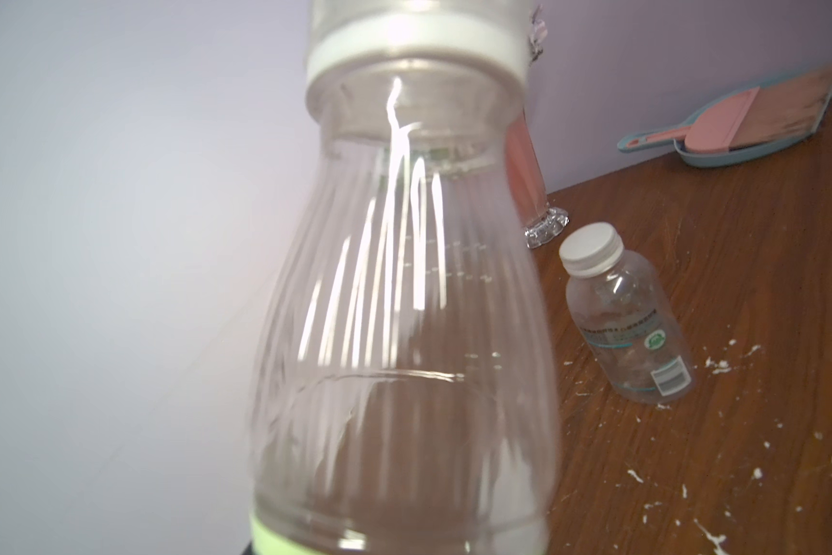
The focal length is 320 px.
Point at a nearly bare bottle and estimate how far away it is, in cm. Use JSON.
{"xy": [628, 325], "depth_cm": 25.7}
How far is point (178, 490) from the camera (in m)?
0.519
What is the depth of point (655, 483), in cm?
26.1
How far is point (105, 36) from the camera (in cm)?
44.4
